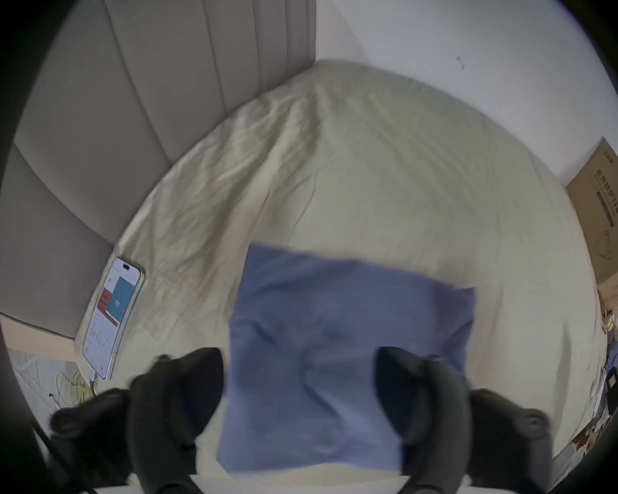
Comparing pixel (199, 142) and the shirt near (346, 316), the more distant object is pixel (199, 142).
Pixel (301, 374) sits 0.176m from the camera.
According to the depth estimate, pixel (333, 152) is 0.314m from the camera.
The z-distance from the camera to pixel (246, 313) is 0.197m.
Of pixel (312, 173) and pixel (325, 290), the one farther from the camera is pixel (312, 173).
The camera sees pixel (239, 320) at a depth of 0.195m.
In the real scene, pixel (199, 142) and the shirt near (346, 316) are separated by 0.398m, point to point.
